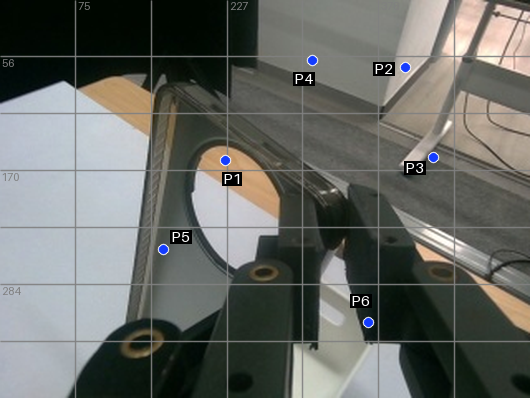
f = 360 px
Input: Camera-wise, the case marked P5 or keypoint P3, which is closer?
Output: The case marked P5.
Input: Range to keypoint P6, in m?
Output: 0.08 metres.
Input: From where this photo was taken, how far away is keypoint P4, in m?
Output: 1.83 metres.
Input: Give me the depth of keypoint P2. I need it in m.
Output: 1.78 metres.
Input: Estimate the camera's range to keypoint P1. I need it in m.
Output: 0.56 metres.
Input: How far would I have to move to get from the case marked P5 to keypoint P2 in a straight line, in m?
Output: 1.91 metres.
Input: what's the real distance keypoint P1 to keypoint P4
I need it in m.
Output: 1.46 metres.
